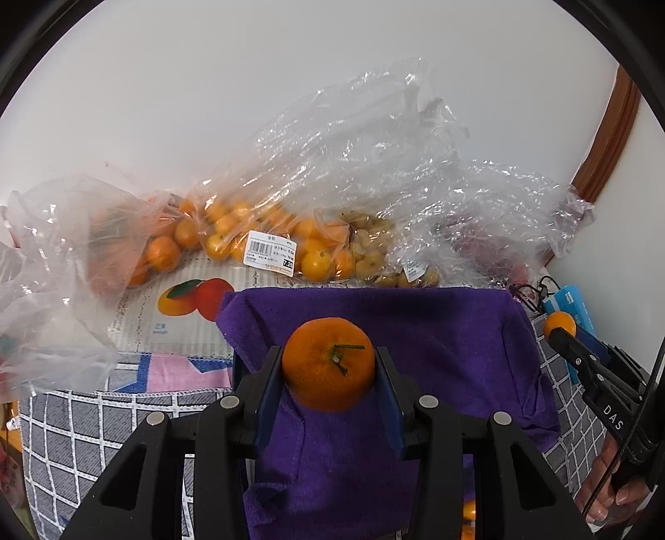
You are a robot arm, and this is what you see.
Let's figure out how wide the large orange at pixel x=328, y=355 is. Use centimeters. 3.7
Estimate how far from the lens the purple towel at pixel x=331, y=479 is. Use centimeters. 15.7
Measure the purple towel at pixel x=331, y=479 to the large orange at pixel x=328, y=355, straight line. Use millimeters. 136
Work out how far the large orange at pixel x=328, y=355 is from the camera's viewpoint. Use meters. 0.095
